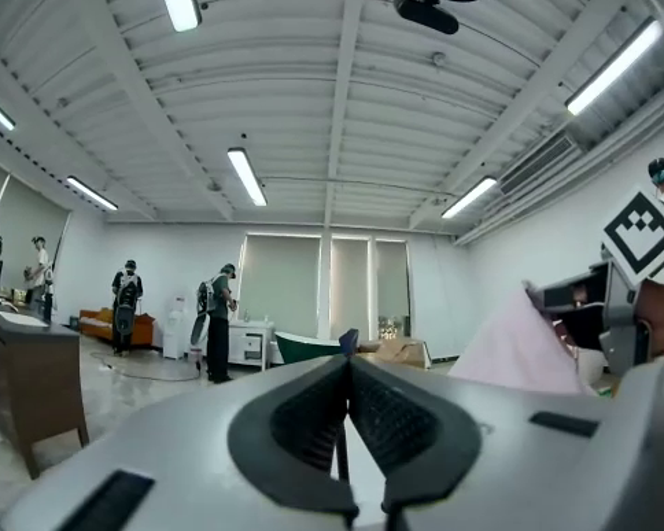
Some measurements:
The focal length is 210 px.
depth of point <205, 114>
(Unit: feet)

About 5.7 feet

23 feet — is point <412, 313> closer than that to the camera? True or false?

True

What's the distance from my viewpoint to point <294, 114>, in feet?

About 6.0 feet

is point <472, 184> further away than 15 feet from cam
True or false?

False

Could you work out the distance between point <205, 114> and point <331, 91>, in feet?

About 4.5 feet

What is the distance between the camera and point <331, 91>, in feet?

About 5.1 feet

